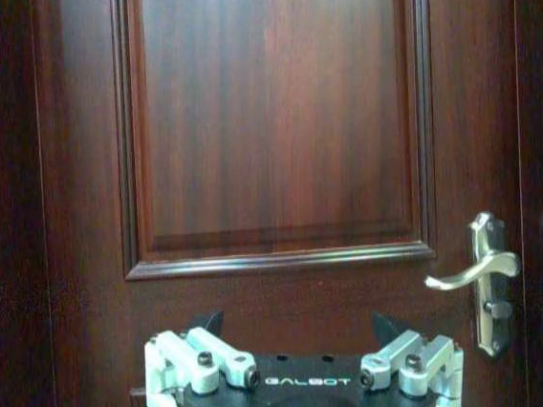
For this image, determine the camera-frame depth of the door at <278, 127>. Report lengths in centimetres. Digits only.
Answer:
44
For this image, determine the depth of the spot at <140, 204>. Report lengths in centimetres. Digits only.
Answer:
46
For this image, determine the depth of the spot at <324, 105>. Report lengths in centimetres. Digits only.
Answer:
44
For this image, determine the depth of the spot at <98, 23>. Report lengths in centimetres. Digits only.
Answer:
46
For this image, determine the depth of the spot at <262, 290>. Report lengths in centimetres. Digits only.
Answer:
44
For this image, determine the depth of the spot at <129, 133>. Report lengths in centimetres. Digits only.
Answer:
46
